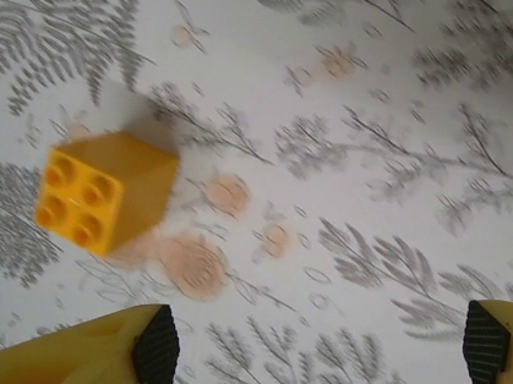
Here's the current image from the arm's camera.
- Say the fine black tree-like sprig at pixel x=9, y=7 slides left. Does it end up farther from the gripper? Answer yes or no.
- yes
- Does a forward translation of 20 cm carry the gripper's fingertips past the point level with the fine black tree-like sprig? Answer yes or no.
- yes
